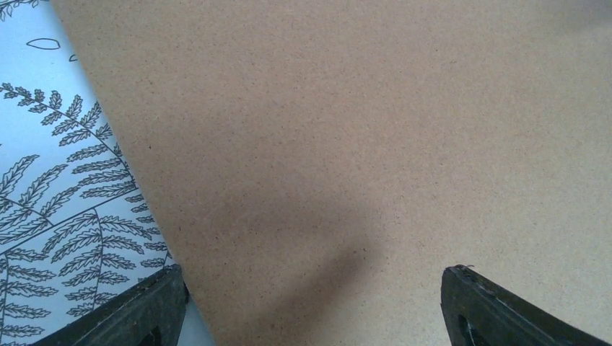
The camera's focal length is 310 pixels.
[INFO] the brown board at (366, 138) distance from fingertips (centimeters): 5.9
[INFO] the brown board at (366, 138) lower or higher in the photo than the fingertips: higher
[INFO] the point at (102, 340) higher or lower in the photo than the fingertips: lower
